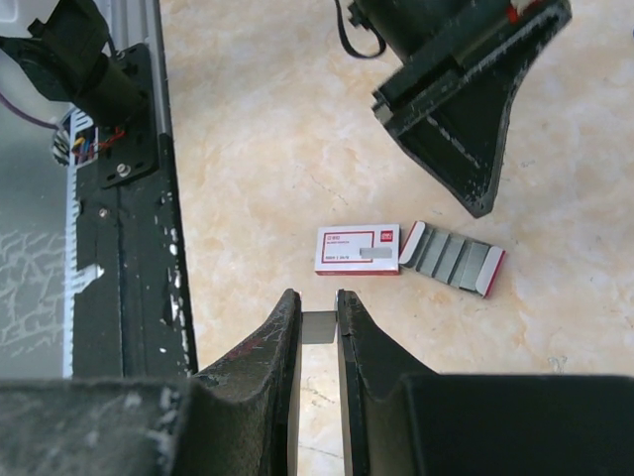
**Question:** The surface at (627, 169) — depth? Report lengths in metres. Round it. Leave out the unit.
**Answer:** 0.31

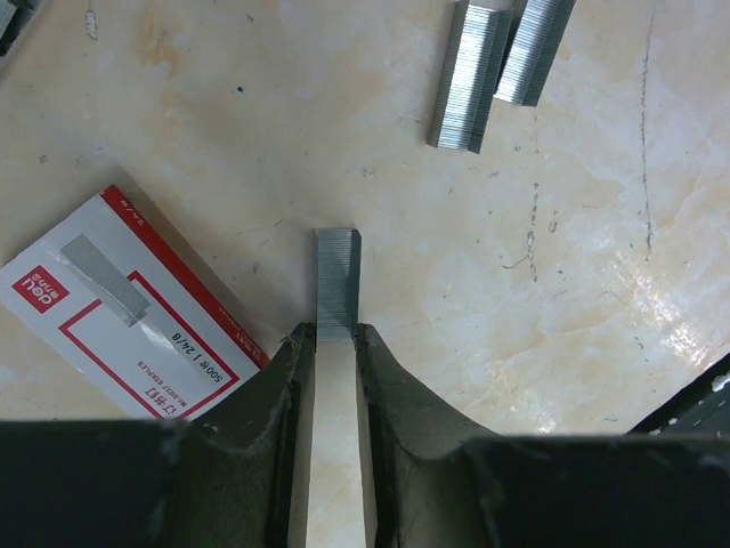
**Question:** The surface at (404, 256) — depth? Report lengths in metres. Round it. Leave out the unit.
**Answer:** 0.15

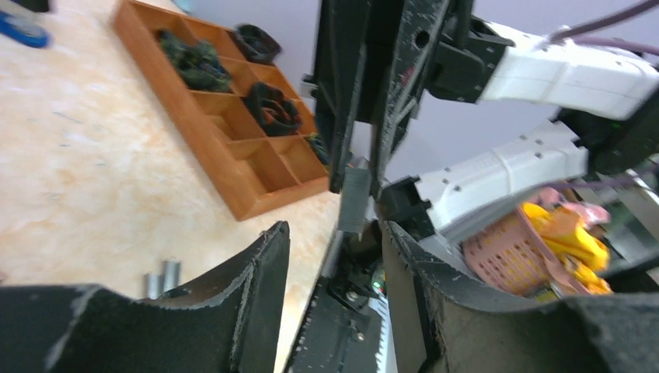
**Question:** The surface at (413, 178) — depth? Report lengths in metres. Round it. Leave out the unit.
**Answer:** 0.46

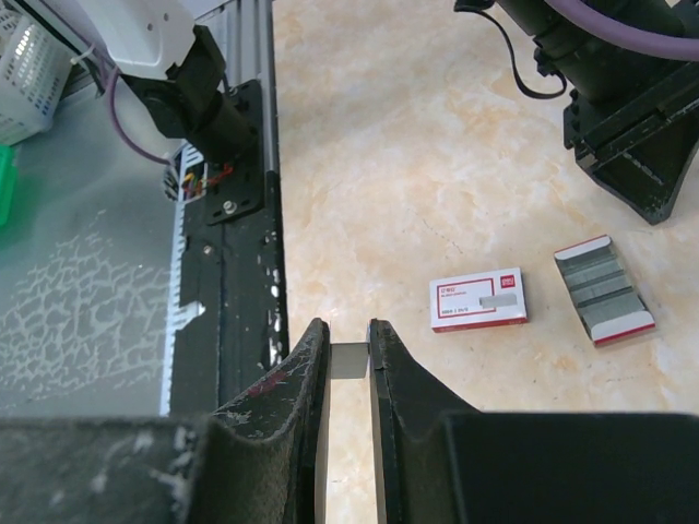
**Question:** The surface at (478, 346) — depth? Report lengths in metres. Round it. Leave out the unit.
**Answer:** 0.34

